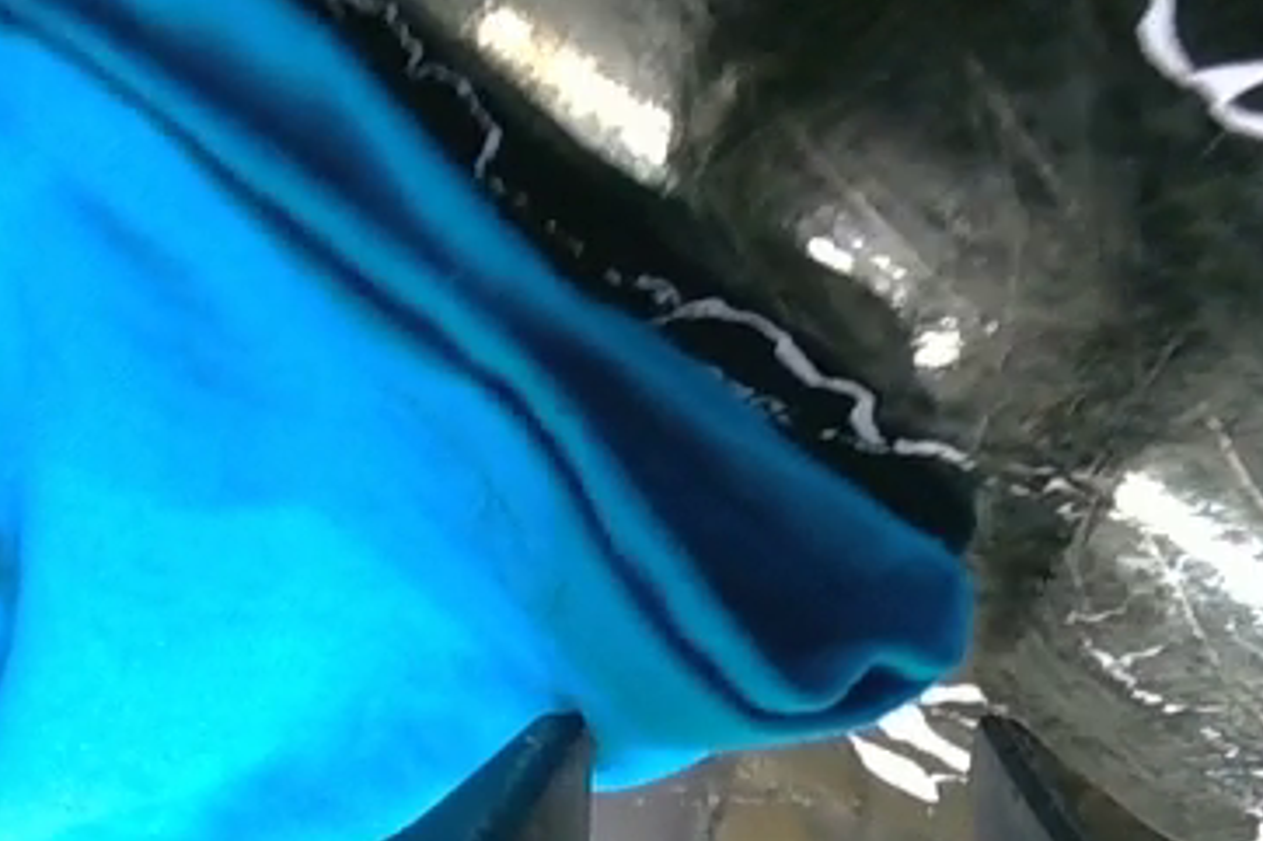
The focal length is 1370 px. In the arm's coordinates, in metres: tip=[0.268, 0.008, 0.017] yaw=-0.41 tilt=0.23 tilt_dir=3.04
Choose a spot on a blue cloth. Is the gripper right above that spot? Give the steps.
Blue cloth: at (162, 483)
Where the gripper would land: (800, 650)
Offset right in the image ≈ -0.063 m
Offset up in the image ≈ 0.028 m
Image right, in the arm's axes = (cos(yaw), sin(yaw)) = (cos(-0.41), sin(-0.41)) = (0.917, -0.399)
Image up, in the arm's axes = (-sin(yaw), cos(yaw)) = (0.399, 0.917)
Move = offset right * image right + offset up * image up = -0.063 * (0.917, -0.399) + 0.028 * (0.399, 0.917) = (-0.047, 0.051) m
Target = tip + move = (0.268, 0.008) + (-0.047, 0.051) = (0.221, 0.059) m
Distance to move = sqrt((-0.047)^2 + 0.051^2) = 0.069 m
Lined up (within 0.02 m)? 0.069 >= 0.02, so no
